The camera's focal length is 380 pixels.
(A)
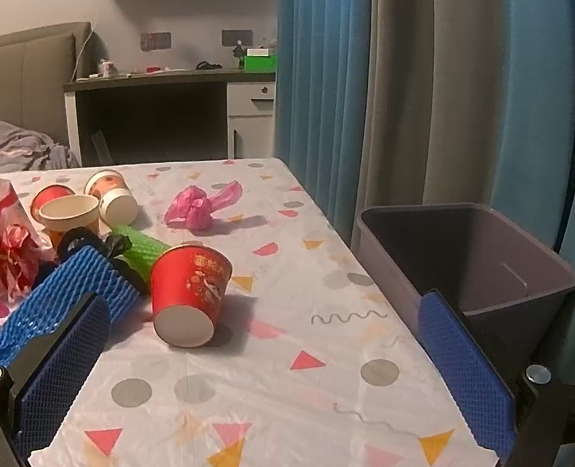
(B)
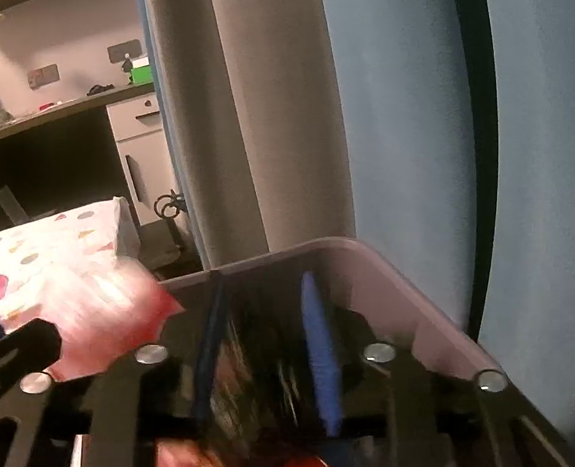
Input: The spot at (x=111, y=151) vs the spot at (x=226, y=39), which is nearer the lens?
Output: the spot at (x=226, y=39)
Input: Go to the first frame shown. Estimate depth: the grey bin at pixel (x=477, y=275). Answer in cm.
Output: 48.7 centimeters
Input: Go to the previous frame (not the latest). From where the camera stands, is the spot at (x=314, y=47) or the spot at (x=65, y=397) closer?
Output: the spot at (x=65, y=397)
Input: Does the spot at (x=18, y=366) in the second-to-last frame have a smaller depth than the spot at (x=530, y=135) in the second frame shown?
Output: yes
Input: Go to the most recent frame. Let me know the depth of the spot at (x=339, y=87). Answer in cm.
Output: 29.1 centimeters
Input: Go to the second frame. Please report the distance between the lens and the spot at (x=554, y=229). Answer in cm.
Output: 13.8 centimeters
